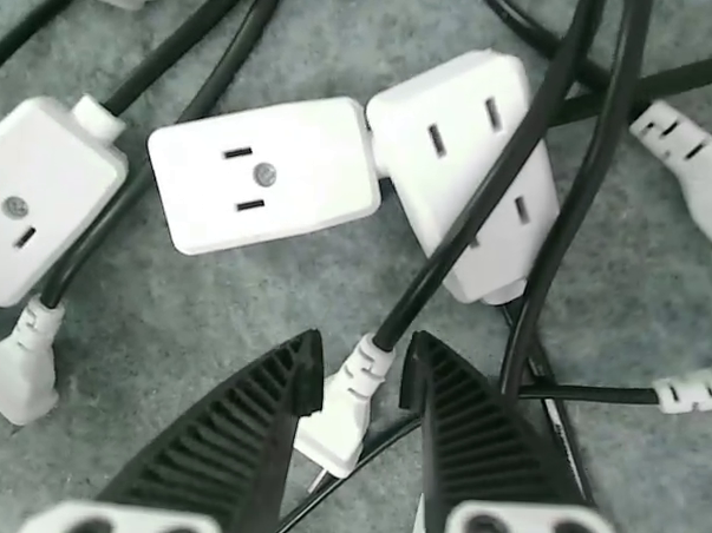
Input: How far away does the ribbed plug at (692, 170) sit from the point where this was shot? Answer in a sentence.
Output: The distance from the camera to the ribbed plug at (692, 170) is 11.9 cm.
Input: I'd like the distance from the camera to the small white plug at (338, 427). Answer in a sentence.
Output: The small white plug at (338, 427) is at a depth of 14.2 cm.
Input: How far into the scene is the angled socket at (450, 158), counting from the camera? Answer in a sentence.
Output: The angled socket at (450, 158) sits 11.4 cm from the camera.
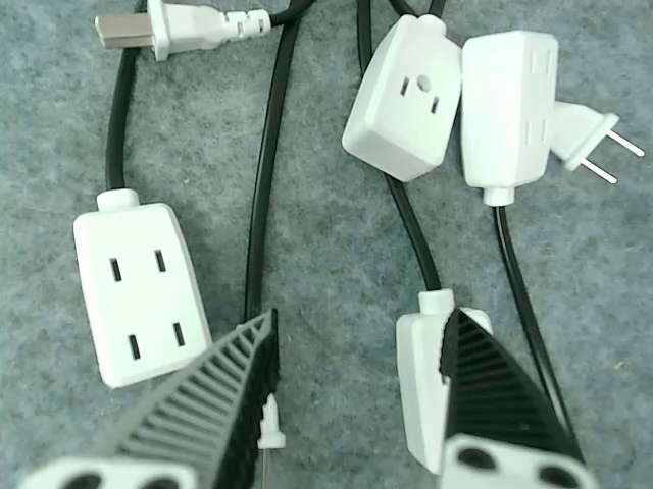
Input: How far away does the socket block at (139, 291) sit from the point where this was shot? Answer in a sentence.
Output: The distance from the camera to the socket block at (139, 291) is 12.9 cm.
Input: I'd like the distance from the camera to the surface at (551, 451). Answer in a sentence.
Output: The surface at (551, 451) is at a depth of 7.9 cm.
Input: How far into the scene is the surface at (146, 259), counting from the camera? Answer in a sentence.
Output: The surface at (146, 259) sits 13.1 cm from the camera.
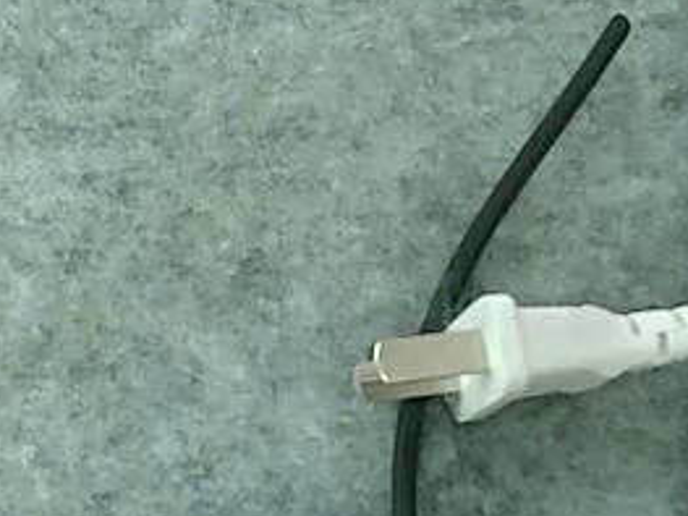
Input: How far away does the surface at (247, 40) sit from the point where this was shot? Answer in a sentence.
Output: The distance from the camera to the surface at (247, 40) is 22.2 cm.
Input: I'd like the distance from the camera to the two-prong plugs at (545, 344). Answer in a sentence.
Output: The two-prong plugs at (545, 344) is at a depth of 17.1 cm.
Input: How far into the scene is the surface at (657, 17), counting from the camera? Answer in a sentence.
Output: The surface at (657, 17) sits 23.1 cm from the camera.
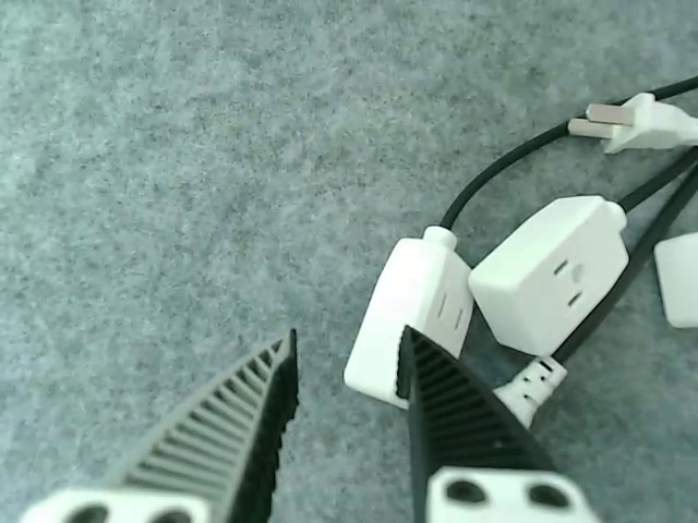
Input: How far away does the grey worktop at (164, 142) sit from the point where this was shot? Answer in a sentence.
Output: The distance from the camera to the grey worktop at (164, 142) is 18.5 cm.
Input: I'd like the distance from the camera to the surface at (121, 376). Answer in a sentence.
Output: The surface at (121, 376) is at a depth of 16.9 cm.
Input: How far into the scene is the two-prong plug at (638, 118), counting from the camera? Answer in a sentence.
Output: The two-prong plug at (638, 118) sits 16.6 cm from the camera.
